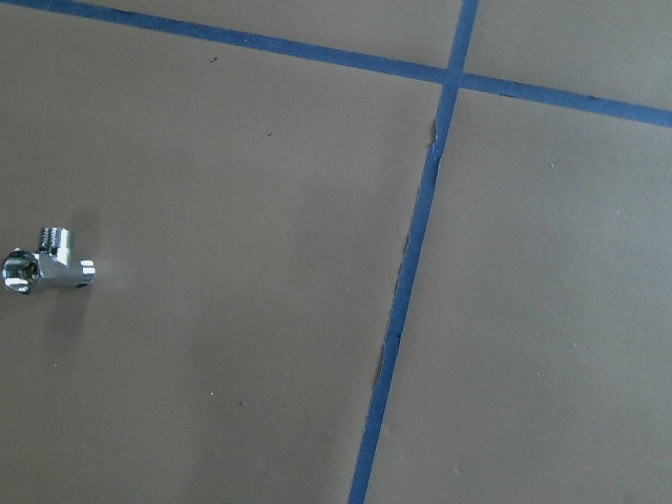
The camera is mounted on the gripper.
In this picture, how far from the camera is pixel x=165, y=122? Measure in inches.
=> 13.2 inches
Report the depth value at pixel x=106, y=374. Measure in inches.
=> 12.9 inches
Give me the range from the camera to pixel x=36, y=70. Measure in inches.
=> 13.5 inches
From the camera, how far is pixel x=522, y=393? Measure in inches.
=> 12.1 inches
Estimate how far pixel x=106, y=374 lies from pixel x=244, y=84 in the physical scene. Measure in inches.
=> 8.6 inches
